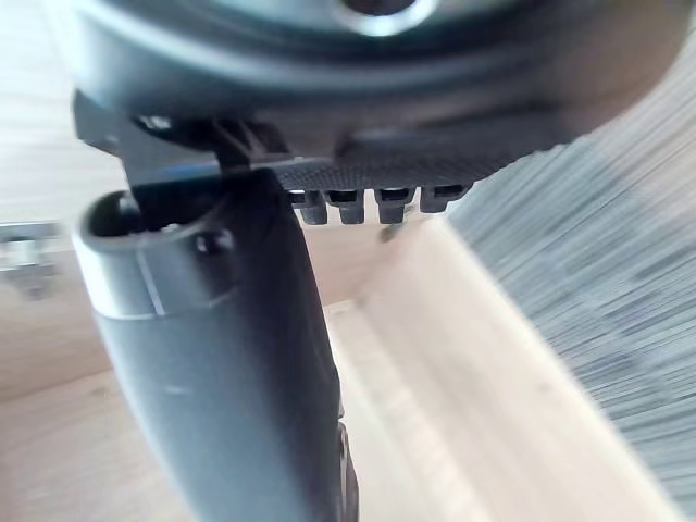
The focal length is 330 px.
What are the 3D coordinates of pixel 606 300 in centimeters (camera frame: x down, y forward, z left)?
(6.0, 57.0, -43.5)

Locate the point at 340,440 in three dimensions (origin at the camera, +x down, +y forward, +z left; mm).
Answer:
(42, 80, 3)

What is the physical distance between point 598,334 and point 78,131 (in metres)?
0.726

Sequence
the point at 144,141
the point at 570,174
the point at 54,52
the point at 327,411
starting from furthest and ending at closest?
the point at 570,174 → the point at 54,52 → the point at 327,411 → the point at 144,141

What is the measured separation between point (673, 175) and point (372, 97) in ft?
2.141

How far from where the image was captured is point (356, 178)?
0.074m

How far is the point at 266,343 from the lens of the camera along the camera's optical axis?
5.7 cm

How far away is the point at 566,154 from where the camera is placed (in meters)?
0.582

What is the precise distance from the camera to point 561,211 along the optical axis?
23.56 inches

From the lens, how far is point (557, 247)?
2.006 feet

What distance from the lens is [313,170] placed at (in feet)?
0.222

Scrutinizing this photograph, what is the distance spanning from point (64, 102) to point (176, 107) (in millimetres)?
280

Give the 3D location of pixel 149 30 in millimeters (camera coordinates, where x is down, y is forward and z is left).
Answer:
(-28, 38, 24)

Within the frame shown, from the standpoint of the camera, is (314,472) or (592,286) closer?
(314,472)

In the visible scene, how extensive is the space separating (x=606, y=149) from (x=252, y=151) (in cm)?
66.8

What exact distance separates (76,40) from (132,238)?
2.5cm

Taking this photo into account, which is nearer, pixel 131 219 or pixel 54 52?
pixel 131 219

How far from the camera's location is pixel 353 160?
63mm

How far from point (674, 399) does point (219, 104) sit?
2.457ft

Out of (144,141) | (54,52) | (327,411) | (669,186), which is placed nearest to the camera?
(144,141)

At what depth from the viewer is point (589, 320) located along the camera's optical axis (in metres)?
0.588

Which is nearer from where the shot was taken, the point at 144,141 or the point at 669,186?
the point at 144,141

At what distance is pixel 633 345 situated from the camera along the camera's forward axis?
1.806 feet
